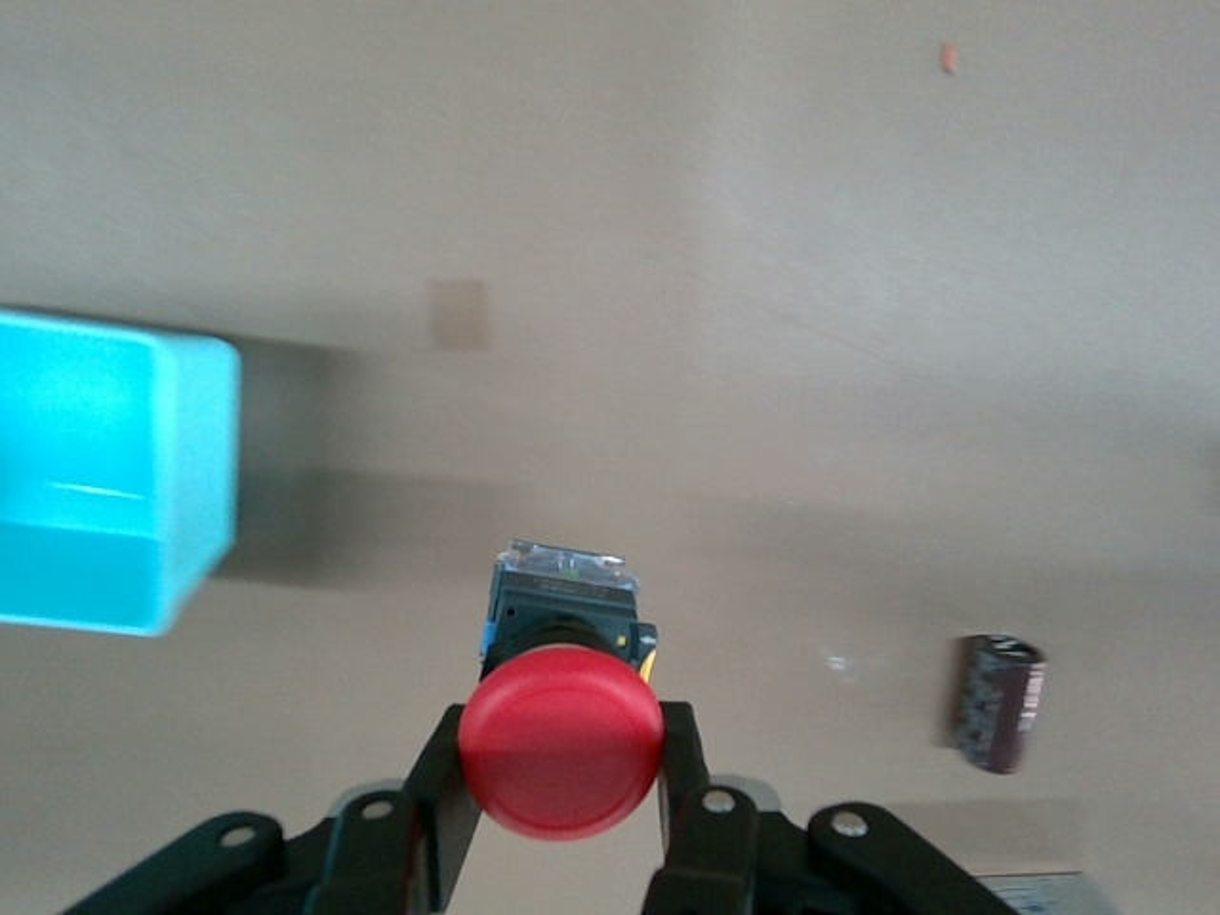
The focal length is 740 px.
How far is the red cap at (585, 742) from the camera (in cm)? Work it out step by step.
Real size: about 3.7 cm
Edge pixels: (458, 742), (662, 742)
Size in the image = 662 - 458 = 204 px
Depth = focal length * real size / size in the image = 740 * 3.7 / 204 = 13.4 cm
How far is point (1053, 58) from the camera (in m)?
0.31
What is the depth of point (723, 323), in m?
0.32
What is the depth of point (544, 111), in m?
0.30
